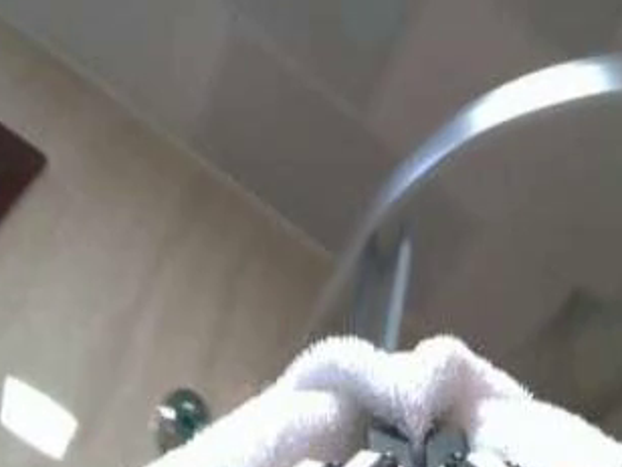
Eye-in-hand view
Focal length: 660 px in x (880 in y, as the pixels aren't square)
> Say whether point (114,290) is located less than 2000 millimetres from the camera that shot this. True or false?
True
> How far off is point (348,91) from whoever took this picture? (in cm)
Approximately 119.0 centimetres
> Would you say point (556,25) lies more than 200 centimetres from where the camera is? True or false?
False
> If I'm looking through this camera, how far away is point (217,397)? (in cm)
Approximately 110.8 centimetres
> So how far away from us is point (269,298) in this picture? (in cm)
Approximately 125.9 centimetres
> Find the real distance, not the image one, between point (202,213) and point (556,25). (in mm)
Approximately 694 millimetres
